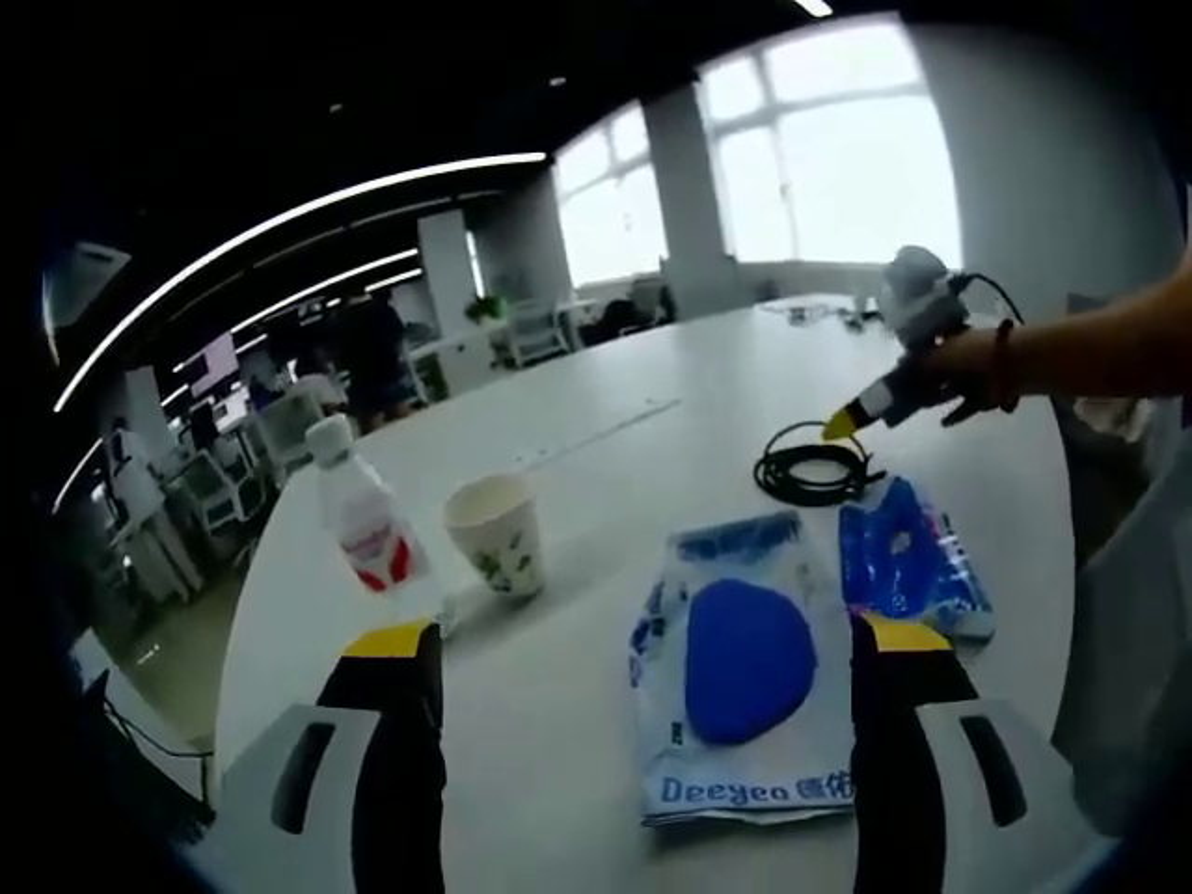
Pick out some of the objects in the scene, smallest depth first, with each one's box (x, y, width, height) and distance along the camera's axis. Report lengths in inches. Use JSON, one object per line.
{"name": "white blue wipes packet", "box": [630, 510, 223, 315], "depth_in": 5.2}
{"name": "blue oval object", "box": [685, 579, 133, 166], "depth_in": 7.6}
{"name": "clear plastic bottle", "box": [305, 413, 122, 181], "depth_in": 7.9}
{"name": "blue plastic packet", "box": [838, 477, 157, 164], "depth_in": 8.8}
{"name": "paper cup", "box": [445, 475, 99, 125], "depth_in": 9.6}
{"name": "black coiled cable", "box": [754, 421, 133, 86], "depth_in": 14.7}
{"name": "office chair", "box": [507, 300, 63, 67], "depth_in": 126.8}
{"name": "green potted plant", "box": [464, 294, 41, 30], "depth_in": 130.0}

